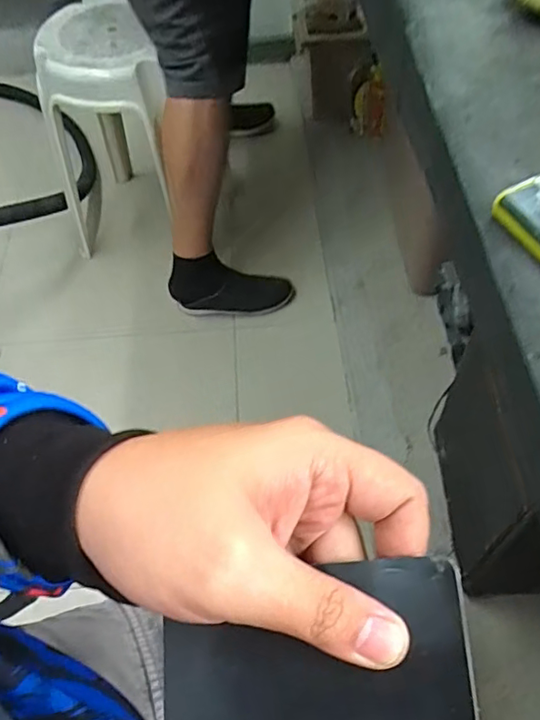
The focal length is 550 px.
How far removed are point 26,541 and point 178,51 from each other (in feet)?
3.454

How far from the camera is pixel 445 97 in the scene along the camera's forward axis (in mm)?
445

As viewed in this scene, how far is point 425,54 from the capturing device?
486 millimetres

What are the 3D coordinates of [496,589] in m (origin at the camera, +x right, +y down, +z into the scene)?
(0.379, 0.389, 0.862)

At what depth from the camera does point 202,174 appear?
1.193 metres

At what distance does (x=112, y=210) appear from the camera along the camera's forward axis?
4.724 ft

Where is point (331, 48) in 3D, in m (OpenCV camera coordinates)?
(0.150, -0.732, 1.559)

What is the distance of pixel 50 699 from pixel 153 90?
1.083m

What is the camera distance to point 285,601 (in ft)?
0.483

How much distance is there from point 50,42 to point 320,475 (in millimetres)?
1273

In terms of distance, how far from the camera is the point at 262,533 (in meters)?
0.153

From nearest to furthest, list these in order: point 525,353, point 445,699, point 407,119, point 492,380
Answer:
point 445,699 < point 525,353 < point 492,380 < point 407,119

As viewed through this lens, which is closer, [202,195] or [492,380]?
[492,380]

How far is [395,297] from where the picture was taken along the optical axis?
1.344 meters

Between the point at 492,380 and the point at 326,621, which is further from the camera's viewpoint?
the point at 492,380

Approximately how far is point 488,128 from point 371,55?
1198 millimetres

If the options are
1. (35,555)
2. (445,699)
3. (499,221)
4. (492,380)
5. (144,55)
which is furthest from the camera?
(144,55)

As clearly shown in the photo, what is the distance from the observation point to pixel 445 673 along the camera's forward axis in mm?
152

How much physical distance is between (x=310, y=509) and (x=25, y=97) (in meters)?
2.140

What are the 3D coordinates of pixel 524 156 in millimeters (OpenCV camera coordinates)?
(166, -125, 400)

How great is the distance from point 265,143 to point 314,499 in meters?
1.739

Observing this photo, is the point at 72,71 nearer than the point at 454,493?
No

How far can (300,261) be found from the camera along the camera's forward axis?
1.492m
